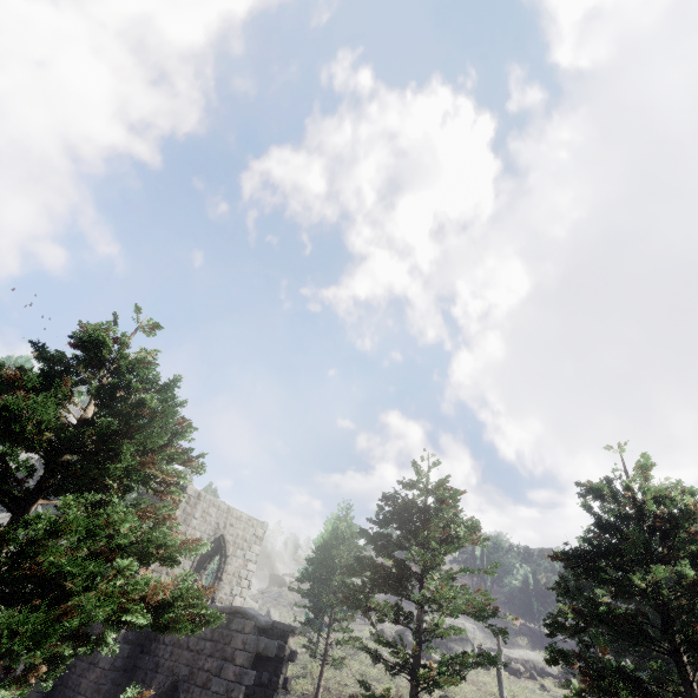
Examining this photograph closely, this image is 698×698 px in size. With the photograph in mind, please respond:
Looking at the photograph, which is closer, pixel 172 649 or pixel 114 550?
pixel 114 550

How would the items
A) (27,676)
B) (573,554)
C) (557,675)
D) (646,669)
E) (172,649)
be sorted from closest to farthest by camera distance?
(27,676), (573,554), (172,649), (646,669), (557,675)

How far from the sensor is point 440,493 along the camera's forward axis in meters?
16.4

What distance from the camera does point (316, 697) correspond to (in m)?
19.3

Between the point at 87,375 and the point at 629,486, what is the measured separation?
38.9ft

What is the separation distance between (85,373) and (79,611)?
14.6ft

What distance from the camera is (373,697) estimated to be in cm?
1216

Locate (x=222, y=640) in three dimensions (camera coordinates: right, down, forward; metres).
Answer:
(-4.55, 10.56, 13.45)

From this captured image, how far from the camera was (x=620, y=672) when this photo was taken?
24.8 ft

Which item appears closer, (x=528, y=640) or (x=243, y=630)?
(x=243, y=630)

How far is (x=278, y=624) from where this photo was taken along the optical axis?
16.0 metres

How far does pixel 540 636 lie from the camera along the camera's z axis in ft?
183

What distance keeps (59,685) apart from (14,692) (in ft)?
45.0

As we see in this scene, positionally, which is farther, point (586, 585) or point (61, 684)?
point (586, 585)

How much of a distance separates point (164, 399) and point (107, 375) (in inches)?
65.4

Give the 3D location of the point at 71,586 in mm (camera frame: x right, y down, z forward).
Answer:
(-3372, 2910, 4616)

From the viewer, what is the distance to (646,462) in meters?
9.80

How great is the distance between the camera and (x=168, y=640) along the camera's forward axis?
48.3ft

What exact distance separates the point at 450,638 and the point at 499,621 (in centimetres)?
2818

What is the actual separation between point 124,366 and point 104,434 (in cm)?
124

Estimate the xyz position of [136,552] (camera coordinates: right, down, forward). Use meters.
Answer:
(-3.05, 2.95, 5.44)

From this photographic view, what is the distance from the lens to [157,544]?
17.8 ft

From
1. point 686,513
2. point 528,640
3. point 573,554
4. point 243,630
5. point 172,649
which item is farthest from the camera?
point 528,640
